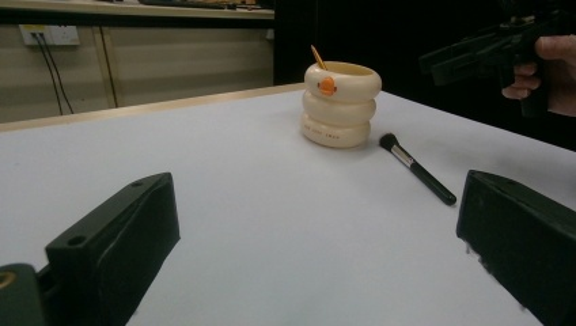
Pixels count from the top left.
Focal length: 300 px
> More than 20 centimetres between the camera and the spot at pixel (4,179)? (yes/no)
yes
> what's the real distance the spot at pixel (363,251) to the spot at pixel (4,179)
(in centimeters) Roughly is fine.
34 centimetres
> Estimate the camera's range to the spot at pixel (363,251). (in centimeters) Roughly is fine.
24 centimetres
